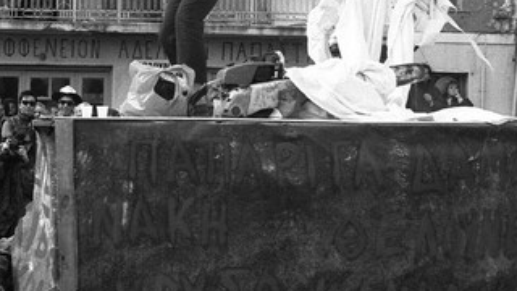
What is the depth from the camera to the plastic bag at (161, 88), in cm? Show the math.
Edge pixels: (127, 88), (193, 88)
Real span across the line of sight ≈ 34.0 cm
Apparent span = 193 - 127 = 66 px
Focal length ≈ 970 px
Distance from the camera = focal length * real span / apparent span = 970 * 34.0 / 66 = 499.7 cm
